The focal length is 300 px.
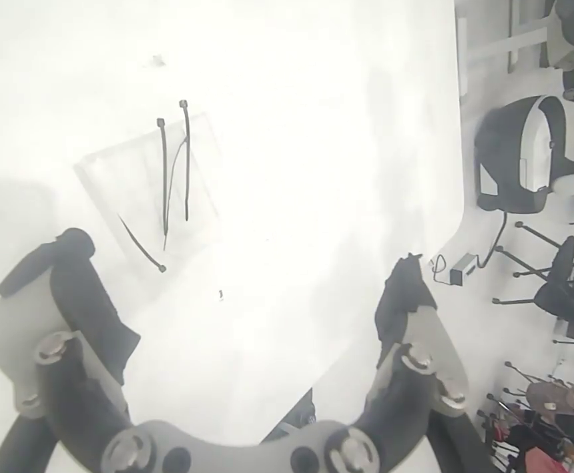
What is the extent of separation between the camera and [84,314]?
0.273 feet

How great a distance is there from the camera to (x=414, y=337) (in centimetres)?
9.4

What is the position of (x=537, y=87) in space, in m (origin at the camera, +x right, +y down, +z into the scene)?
(1.907, -1.144, 2.674)

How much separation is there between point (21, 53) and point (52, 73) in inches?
0.70

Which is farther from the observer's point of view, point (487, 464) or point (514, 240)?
point (514, 240)

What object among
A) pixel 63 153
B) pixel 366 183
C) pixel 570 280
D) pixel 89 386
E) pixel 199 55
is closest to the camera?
pixel 89 386

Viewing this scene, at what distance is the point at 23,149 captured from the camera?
177mm

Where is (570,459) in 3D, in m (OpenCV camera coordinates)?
(2.303, 1.854, 2.703)

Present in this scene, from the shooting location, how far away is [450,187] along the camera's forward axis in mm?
586

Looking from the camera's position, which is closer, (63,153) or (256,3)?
(63,153)

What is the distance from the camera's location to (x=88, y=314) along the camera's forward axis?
0.279 feet

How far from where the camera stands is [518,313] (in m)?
3.375

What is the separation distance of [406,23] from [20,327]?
0.518m

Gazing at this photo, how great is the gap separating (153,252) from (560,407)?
4052mm

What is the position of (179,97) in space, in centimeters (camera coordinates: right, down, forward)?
(-9.1, -11.5, 24.2)

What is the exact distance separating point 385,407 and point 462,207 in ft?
2.098

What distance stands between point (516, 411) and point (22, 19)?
14.109ft

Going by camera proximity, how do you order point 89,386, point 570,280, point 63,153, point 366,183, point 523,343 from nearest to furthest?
1. point 89,386
2. point 63,153
3. point 366,183
4. point 570,280
5. point 523,343

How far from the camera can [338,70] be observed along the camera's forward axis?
1.180 ft

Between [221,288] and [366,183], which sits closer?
[221,288]

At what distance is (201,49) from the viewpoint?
0.250m

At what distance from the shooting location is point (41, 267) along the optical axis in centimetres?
8.4

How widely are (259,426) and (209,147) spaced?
32.9 cm
